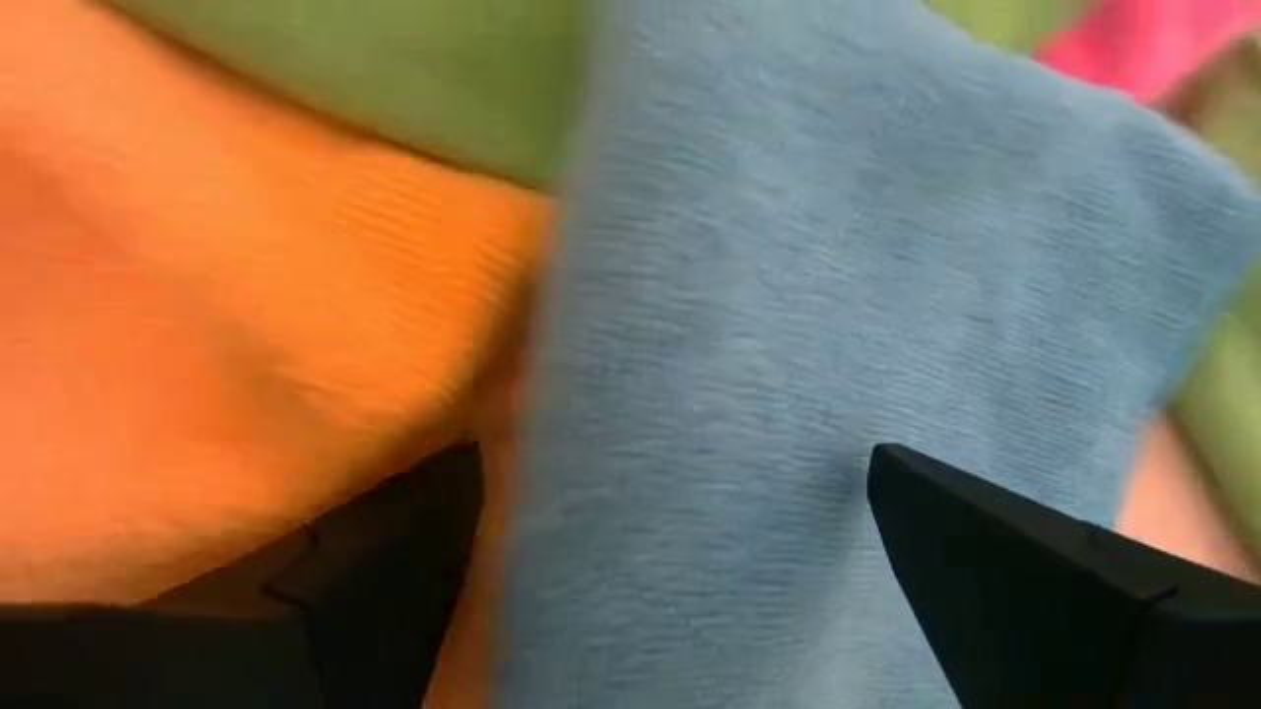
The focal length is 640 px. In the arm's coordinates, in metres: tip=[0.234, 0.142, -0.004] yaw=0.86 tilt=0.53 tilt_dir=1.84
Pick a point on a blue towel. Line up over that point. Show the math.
Blue towel: at (828, 296)
Going straight down, the gripper lands at: (684, 466)
Gap right in the picture ≈ 0.021 m
Gap up in the picture ≈ 0.029 m
Picture right, in the arm's axes = (cos(yaw), sin(yaw)) = (cos(0.86), sin(0.86)) = (0.652, 0.758)
Picture up, in the arm's axes = (-sin(yaw), cos(yaw)) = (-0.758, 0.652)
Move = gap right × picture right + gap up × picture up = 0.021 × (0.652, 0.758) + 0.029 × (-0.758, 0.652) = (-0.008, 0.035) m
Goal = tip + move = (0.234, 0.142) + (-0.008, 0.035) = (0.226, 0.177) m
Distance to move = √((-0.008)² + 0.035²) = 0.036 m
Already lined up (within 0.02 m)? 0.036 ≥ 0.02, so no
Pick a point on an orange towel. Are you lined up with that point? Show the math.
Orange towel: at (239, 296)
Going straight down, the gripper lands at: (684, 466)
Gap right in the picture ≈ -0.069 m
Gap up in the picture ≈ 0.025 m
Picture right, in the arm's axes = (cos(yaw), sin(yaw)) = (cos(0.86), sin(0.86)) = (0.652, 0.758)
Picture up, in the arm's axes = (-sin(yaw), cos(yaw)) = (-0.758, 0.652)
Move = gap right × picture right + gap up × picture up = -0.069 × (0.652, 0.758) + 0.025 × (-0.758, 0.652) = (-0.064, -0.036) m
Goal = tip + move = (0.234, 0.142) + (-0.064, -0.036) = (0.170, 0.106) m
Distance to move = √((-0.064)² + (-0.036)²) = 0.073 m
Lined up (within 0.02 m)? 0.073 ≥ 0.02, so no
